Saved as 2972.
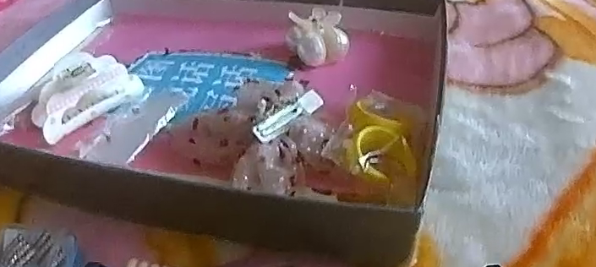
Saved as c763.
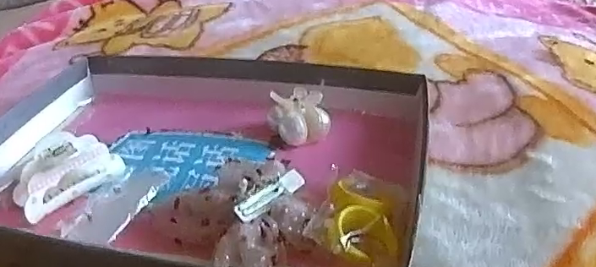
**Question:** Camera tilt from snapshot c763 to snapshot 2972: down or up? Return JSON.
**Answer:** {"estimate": "down"}

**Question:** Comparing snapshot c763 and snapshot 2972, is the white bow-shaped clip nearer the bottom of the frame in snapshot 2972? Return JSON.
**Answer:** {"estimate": "no"}

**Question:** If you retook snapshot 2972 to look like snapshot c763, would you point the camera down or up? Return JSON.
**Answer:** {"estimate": "up"}

